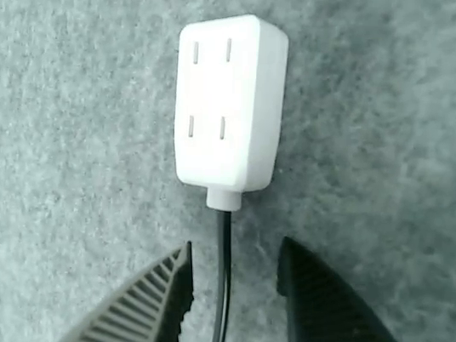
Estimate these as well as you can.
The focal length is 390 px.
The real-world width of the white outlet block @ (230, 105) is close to 4 centimetres.
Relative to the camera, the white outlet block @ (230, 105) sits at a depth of 12 centimetres.
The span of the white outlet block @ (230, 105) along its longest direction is 6 centimetres.
